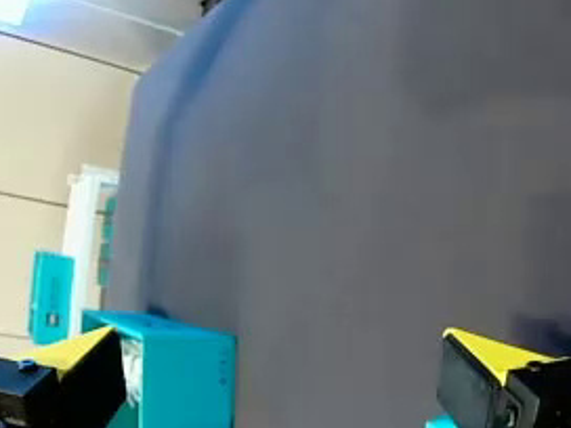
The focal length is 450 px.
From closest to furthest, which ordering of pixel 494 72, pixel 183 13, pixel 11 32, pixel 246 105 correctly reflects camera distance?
pixel 494 72 < pixel 246 105 < pixel 11 32 < pixel 183 13

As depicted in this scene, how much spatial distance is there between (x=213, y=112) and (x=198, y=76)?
13.8cm

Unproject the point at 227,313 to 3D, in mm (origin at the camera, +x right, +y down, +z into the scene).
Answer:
(-84, 147, 637)

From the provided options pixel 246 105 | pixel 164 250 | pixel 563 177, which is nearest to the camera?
pixel 563 177

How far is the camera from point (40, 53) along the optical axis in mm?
1985

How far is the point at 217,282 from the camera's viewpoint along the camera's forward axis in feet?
2.218

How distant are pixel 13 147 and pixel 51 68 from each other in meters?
0.471

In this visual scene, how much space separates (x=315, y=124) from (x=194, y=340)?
32.5 cm

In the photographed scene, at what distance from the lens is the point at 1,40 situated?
1.837 m

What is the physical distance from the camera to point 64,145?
7.073 ft

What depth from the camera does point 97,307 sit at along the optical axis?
2.094m

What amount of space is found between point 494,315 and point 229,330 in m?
0.397

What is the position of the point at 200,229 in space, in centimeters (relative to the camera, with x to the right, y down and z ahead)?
(-14.3, 2.8, 74.2)

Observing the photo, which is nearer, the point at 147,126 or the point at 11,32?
the point at 147,126

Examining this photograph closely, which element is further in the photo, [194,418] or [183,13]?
[183,13]

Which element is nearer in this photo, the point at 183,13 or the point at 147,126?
the point at 147,126

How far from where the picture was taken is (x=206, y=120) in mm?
794

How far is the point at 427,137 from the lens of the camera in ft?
1.342

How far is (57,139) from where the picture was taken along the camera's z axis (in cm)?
212.7

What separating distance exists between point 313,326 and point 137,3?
253.5 cm

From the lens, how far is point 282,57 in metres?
0.625

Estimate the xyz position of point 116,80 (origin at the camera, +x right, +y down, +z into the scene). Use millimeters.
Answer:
(-947, -730, 2274)

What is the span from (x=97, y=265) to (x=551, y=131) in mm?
2040
